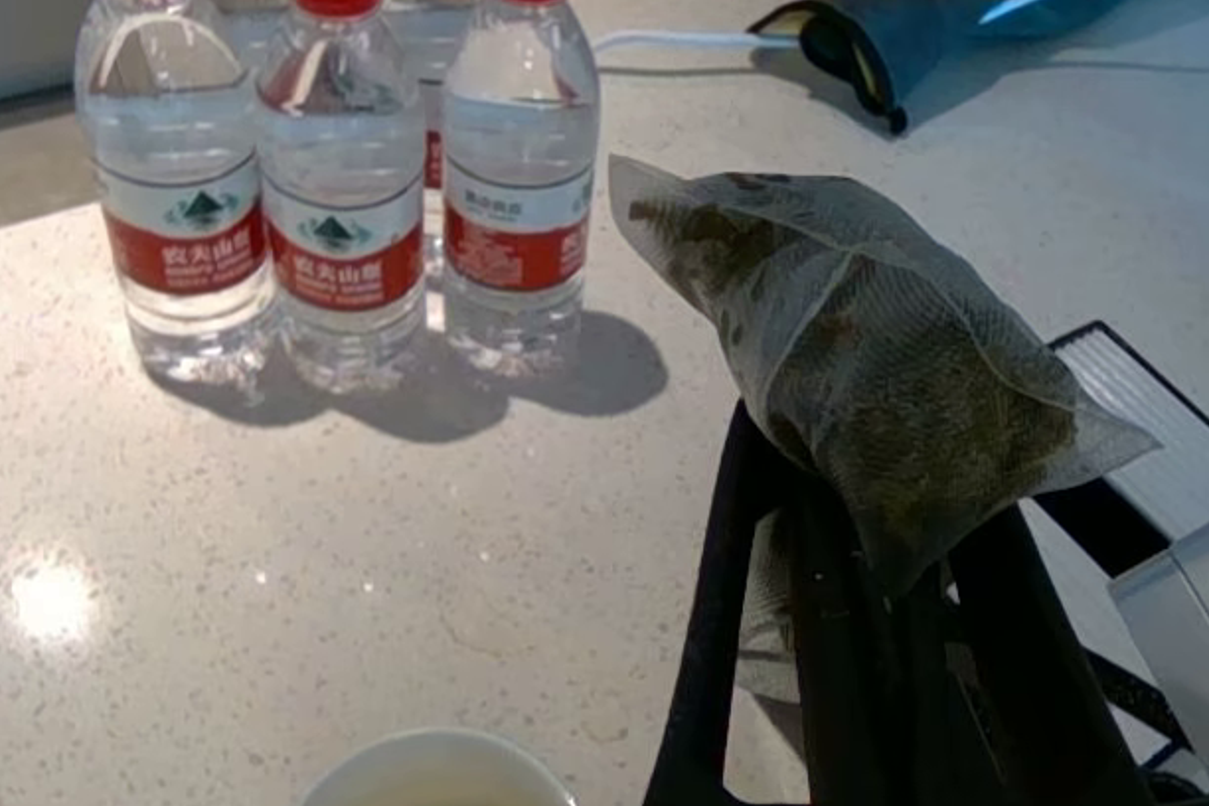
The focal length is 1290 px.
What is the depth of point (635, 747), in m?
0.497
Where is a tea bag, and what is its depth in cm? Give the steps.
Pixel: (909, 394)
Edge pixels: (747, 404), (949, 252)
Apparent span = sqrt((949 - 747)^2 + (404 - 252)^2) = 253 px
True span: about 2.4 cm
Depth = focal length * true span / apparent span = 1290 * 2.4 / 253 = 12.2 cm
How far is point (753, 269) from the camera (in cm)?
13.1
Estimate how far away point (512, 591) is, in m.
0.528
